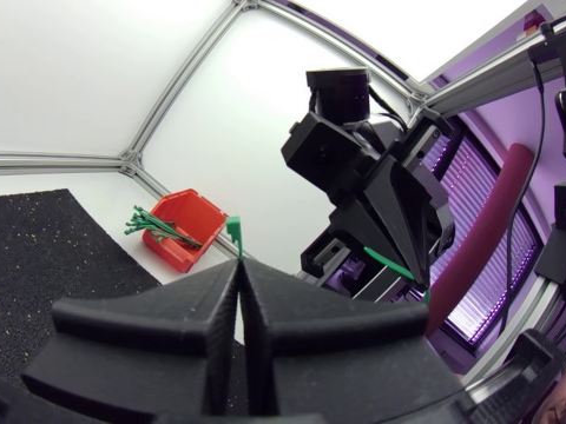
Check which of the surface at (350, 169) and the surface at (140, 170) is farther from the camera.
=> The surface at (140, 170).
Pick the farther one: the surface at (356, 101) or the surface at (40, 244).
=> The surface at (40, 244).
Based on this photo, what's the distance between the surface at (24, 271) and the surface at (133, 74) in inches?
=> 23.3 inches.
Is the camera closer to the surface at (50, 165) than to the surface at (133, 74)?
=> Yep.
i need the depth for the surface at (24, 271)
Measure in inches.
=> 9.2 inches.
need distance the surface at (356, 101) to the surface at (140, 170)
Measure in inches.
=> 31.4 inches.
